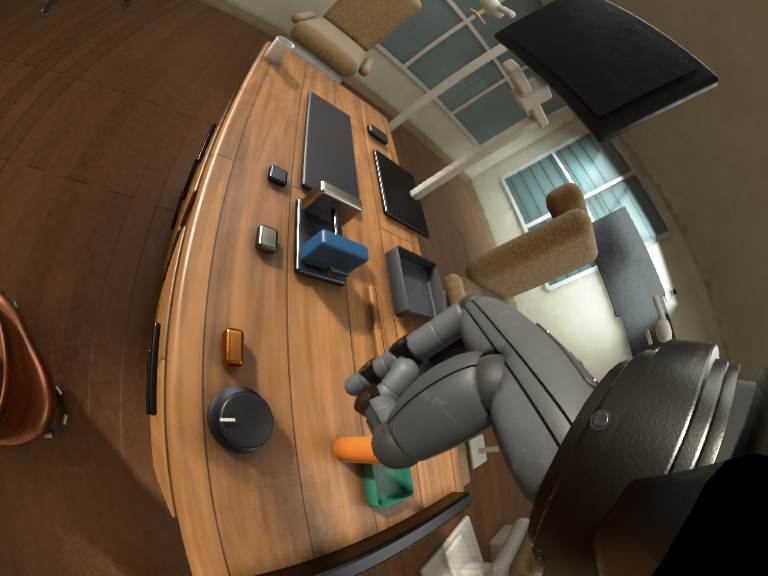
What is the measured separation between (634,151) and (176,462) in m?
5.644

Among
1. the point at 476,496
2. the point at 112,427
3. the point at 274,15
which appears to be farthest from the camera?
the point at 274,15

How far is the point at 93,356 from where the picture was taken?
70.3cm

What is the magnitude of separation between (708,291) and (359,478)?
479.1cm

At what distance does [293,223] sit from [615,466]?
59.6 cm

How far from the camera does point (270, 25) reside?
2.327m

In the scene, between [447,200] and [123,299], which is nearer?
[123,299]

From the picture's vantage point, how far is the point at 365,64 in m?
1.866

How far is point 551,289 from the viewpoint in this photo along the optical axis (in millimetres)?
4006

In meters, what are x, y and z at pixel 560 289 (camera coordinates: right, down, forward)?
(2.710, 0.023, 3.950)

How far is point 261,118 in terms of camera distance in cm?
59.6

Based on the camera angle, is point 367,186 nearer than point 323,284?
No

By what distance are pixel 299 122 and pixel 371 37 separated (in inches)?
81.44

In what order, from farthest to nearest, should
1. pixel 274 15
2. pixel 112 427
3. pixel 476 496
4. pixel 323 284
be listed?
1. pixel 274 15
2. pixel 476 496
3. pixel 112 427
4. pixel 323 284

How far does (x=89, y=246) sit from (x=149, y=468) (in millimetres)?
941

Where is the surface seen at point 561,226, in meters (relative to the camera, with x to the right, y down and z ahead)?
(0.804, -0.279, 1.143)

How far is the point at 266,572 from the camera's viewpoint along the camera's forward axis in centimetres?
24.9

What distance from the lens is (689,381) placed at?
0.086 feet

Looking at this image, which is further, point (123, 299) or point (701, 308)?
point (701, 308)

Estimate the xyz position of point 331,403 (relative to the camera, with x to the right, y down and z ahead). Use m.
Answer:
(-0.089, 0.197, 0.468)

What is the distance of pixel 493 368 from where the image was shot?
0.074 metres

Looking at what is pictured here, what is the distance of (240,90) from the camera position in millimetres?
581

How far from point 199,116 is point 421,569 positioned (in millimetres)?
3345
